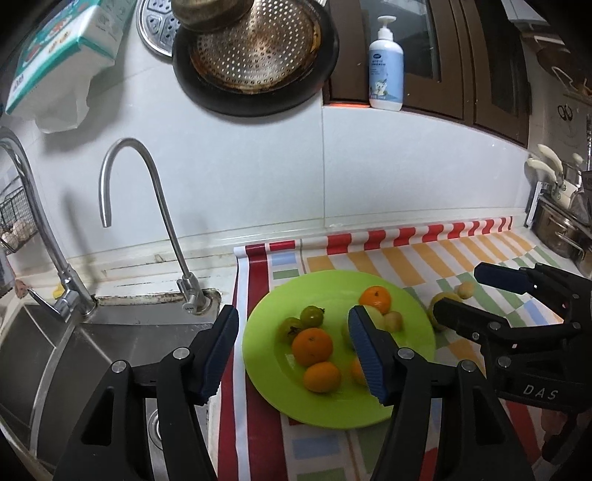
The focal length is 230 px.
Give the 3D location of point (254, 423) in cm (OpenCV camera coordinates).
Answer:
(-3.8, 16.5, 17.1)

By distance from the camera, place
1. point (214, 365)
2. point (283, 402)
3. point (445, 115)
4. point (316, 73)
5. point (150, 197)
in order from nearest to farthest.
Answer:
1. point (214, 365)
2. point (283, 402)
3. point (316, 73)
4. point (150, 197)
5. point (445, 115)

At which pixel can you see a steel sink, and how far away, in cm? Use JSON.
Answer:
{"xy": [111, 344], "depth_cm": 26.3}

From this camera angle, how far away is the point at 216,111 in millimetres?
263

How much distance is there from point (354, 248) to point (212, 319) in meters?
0.269

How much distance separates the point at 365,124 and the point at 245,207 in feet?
0.776

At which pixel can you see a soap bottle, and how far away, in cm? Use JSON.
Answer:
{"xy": [386, 70], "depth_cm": 25.9}

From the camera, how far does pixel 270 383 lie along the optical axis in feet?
0.642

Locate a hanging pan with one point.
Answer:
[255,56]

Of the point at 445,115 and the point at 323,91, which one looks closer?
the point at 323,91

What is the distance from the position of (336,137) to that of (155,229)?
344mm

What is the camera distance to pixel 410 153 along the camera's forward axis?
1.102ft

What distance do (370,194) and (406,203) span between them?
0.271 ft

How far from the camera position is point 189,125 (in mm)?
272

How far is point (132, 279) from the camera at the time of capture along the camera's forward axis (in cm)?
37.0

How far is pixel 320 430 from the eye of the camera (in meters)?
0.162

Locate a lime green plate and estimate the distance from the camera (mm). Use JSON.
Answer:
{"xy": [266, 370], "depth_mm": 210}

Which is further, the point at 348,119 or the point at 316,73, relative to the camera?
the point at 348,119

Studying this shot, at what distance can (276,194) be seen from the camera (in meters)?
0.354

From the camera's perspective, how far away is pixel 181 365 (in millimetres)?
67

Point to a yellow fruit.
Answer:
(441, 296)

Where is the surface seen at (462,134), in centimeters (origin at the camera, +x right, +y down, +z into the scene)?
(33.8, -23.5, 31.6)
